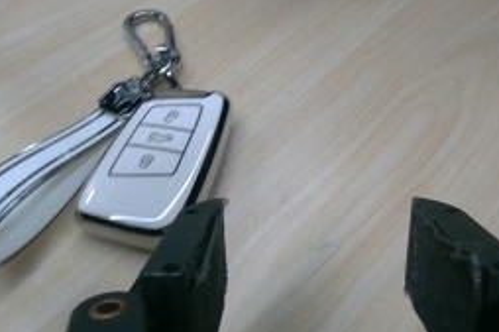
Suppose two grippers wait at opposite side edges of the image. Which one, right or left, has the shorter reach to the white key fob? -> left
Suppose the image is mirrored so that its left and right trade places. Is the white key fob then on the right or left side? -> right
